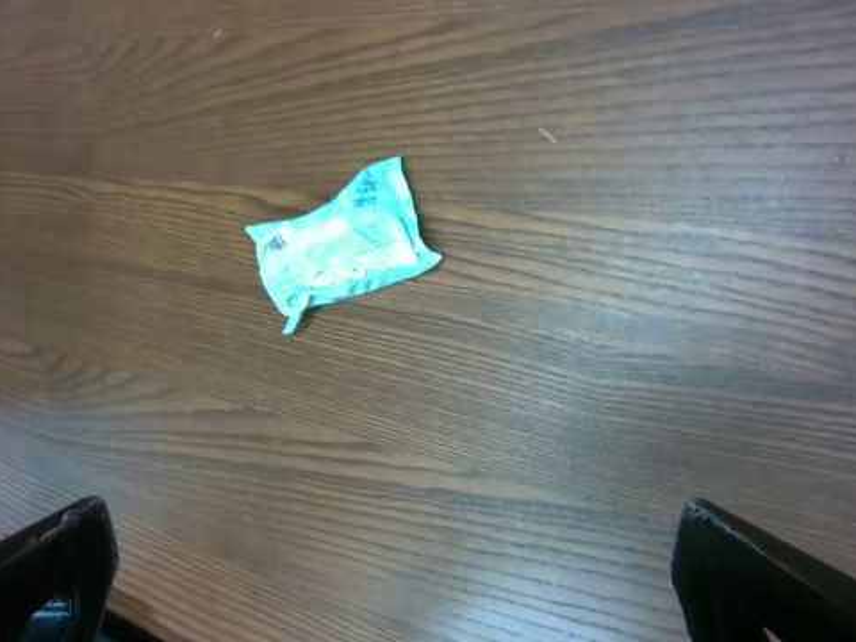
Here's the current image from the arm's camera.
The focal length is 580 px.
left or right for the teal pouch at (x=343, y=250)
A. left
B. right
A. left
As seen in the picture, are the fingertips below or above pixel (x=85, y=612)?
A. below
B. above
B. above
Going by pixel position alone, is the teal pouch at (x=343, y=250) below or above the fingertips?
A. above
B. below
A. above
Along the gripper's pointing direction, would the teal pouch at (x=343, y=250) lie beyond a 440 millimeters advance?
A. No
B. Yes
A. No
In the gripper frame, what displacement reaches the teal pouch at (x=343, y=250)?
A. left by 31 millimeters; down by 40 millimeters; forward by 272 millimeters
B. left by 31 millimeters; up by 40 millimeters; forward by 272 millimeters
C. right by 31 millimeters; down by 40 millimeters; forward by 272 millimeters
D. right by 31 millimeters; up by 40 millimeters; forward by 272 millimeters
A. left by 31 millimeters; down by 40 millimeters; forward by 272 millimeters
